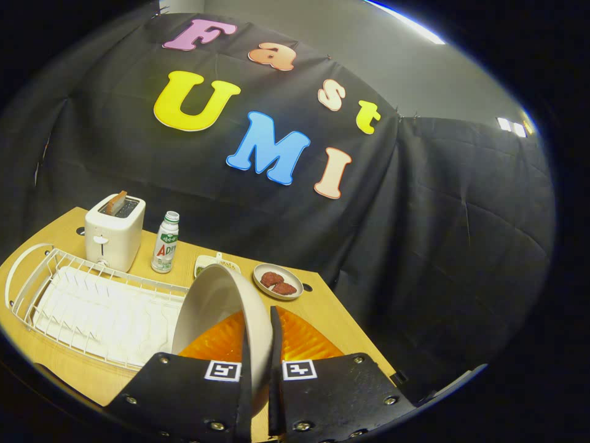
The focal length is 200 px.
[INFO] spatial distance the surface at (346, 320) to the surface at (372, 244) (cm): 65.0
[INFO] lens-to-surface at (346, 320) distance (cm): 61.0
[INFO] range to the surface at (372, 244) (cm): 114.9
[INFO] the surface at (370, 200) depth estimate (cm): 124.1
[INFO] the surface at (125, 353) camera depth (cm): 16.7
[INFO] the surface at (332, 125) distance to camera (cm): 98.3
